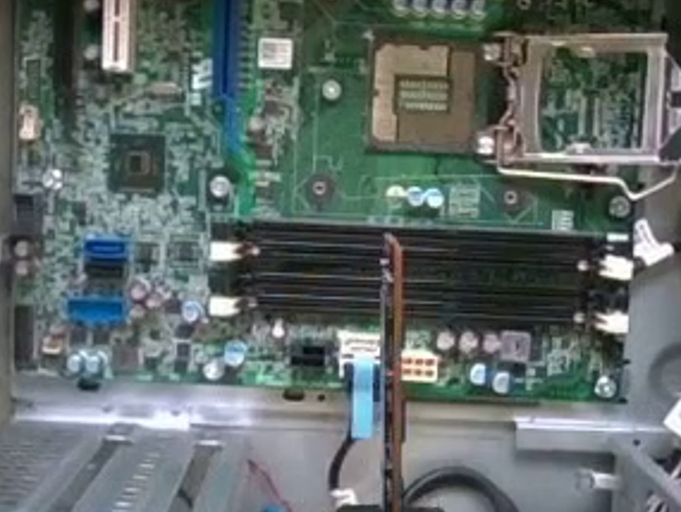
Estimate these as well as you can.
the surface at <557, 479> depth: 397 mm
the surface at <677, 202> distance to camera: 384 mm
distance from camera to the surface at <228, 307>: 358 mm
